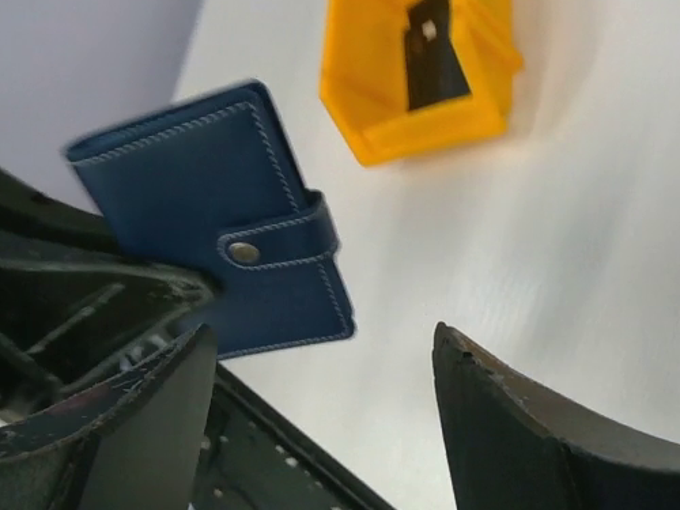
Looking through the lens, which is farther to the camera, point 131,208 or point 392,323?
point 392,323

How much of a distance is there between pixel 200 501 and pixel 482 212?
0.400 meters

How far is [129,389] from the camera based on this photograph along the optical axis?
9.5 cm

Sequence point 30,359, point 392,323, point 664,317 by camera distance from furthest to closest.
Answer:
point 392,323 > point 664,317 > point 30,359

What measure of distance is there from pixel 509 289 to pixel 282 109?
338 mm

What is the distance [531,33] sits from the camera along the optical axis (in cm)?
37.5

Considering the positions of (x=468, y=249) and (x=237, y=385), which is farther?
(x=237, y=385)

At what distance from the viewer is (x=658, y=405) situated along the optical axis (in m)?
0.273

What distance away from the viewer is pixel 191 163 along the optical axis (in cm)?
18.4

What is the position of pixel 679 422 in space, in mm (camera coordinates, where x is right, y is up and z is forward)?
(171, -84, 265)

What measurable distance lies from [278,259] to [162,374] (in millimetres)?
100

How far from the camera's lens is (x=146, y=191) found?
0.191 meters

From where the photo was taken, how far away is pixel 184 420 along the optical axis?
11.6cm

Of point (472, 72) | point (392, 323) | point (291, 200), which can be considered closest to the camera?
point (291, 200)

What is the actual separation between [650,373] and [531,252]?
99 millimetres

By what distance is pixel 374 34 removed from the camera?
0.444 metres

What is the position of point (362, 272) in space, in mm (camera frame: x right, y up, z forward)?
(19, -15, 442)

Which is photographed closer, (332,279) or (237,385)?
(332,279)

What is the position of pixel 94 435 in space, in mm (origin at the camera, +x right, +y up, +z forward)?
(-35, -26, 75)

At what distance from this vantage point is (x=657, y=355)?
0.278m

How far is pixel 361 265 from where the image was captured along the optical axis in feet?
1.460

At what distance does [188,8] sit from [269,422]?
2.081 ft
